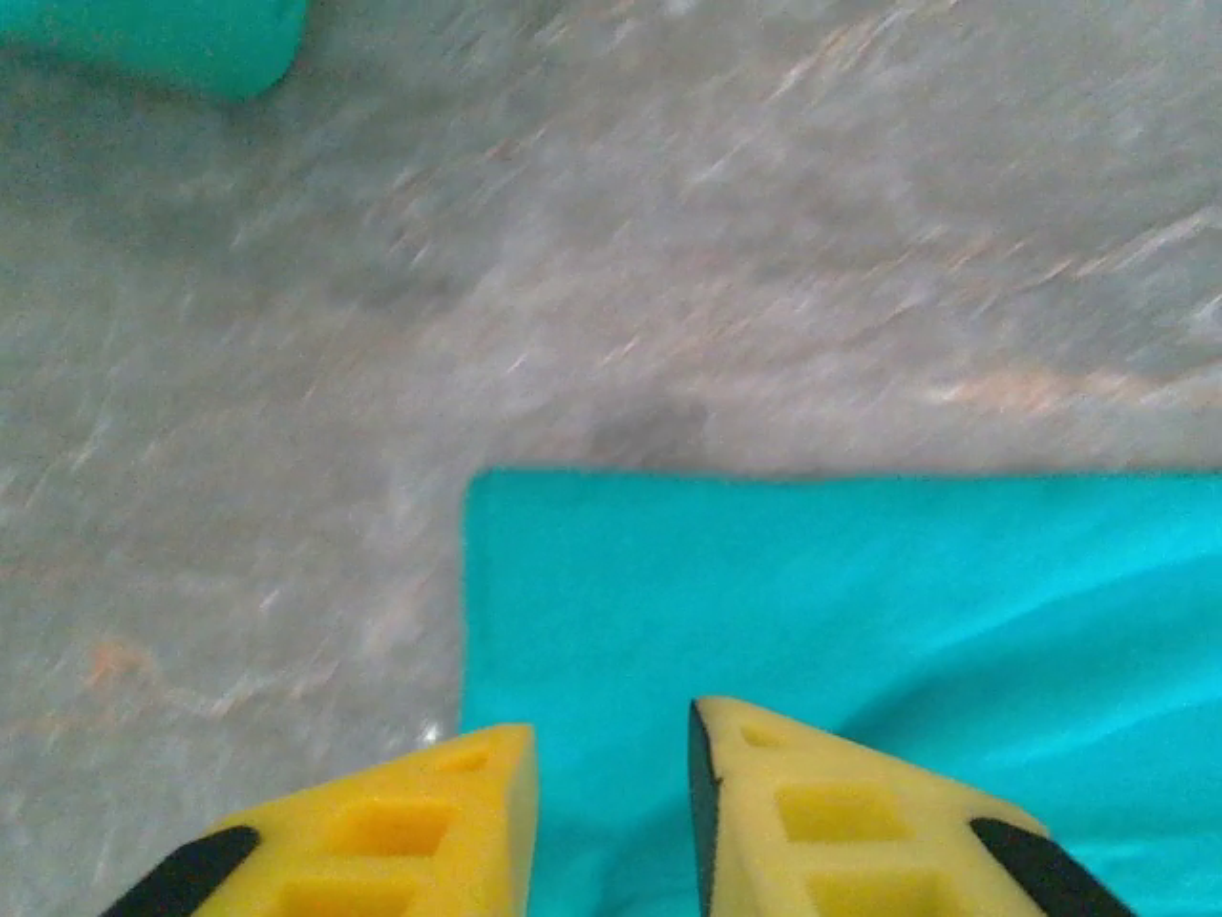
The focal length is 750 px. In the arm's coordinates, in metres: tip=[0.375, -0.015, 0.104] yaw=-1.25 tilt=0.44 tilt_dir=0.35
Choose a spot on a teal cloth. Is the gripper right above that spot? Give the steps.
Teal cloth: pixel (1012, 635)
Going straight down, the gripper lands at: (620, 599)
Offset right in the picture ≈ 0.094 m
Offset up in the picture ≈ -0.009 m
Picture right, in the arm's axes = (cos(yaw), sin(yaw)) = (cos(-1.25), sin(-1.25)) = (0.315, -0.949)
Picture up, in the arm's axes = (-sin(yaw), cos(yaw)) = (0.949, 0.315)
Move = offset right × picture right + offset up × picture up = 0.094 × (0.315, -0.949) + (-0.009) × (0.949, 0.315) = (0.021, -0.092) m
New position = tip + move = (0.375, -0.015) + (0.021, -0.092) = (0.396, -0.107) m
Length of the move = √(0.021² + (-0.092)²) = 0.094 m
Lined up (within 0.02 m)? 0.094 ≥ 0.02, so no
